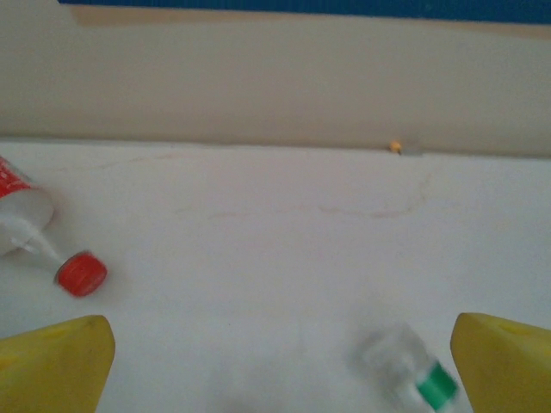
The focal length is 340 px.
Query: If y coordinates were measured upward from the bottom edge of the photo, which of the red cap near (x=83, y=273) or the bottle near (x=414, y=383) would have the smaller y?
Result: The bottle.
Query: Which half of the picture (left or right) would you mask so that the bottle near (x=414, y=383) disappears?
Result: Right.
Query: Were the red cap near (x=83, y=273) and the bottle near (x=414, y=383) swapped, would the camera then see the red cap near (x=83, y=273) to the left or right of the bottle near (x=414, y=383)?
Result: Right.
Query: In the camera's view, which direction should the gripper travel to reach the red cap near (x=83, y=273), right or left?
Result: Left.
